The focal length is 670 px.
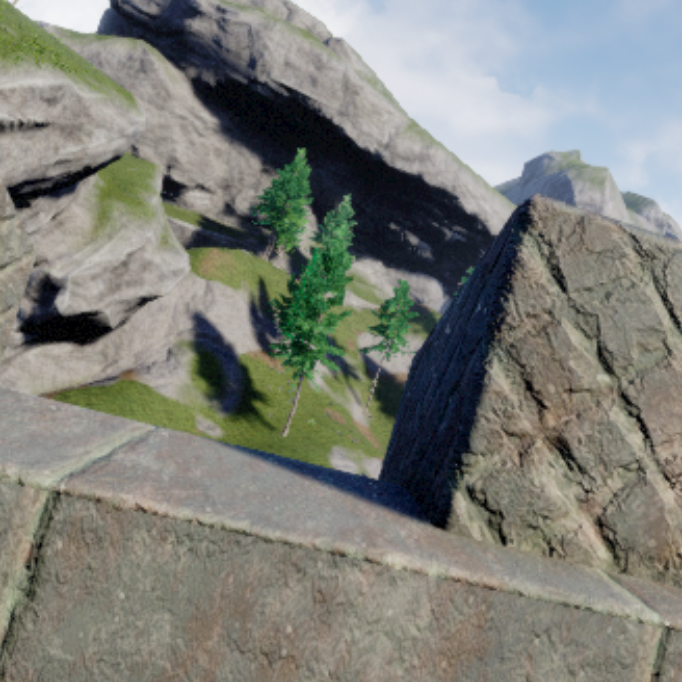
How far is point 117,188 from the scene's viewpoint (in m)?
52.9

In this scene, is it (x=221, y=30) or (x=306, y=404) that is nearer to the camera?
(x=306, y=404)

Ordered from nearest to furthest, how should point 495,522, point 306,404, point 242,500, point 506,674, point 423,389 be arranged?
point 506,674
point 242,500
point 495,522
point 423,389
point 306,404

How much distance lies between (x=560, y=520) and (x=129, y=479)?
1.12m

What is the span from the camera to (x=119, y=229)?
158 feet

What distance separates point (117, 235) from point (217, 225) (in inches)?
1112

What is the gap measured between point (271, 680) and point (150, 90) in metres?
75.7

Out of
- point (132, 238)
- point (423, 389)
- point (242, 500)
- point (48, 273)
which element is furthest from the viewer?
point (132, 238)

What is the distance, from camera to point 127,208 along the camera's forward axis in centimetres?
4989

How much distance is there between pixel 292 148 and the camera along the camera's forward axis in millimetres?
77454

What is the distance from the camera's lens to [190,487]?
1632mm

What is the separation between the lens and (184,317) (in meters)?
57.3

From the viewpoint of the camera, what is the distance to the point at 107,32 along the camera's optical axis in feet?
257

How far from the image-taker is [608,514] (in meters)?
1.83

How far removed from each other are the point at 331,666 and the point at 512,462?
2.32 ft

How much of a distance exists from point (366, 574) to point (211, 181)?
257 ft

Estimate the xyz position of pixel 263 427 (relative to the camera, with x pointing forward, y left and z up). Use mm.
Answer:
(52326, 5525, -6425)

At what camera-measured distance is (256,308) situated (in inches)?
2544

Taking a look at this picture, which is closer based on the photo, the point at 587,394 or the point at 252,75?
the point at 587,394

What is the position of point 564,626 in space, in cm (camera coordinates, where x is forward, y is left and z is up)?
(146, -50, -63)

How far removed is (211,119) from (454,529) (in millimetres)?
77038

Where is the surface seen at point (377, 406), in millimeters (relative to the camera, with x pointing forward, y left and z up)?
(69886, -4177, -6704)

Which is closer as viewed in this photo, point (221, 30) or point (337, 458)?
point (337, 458)
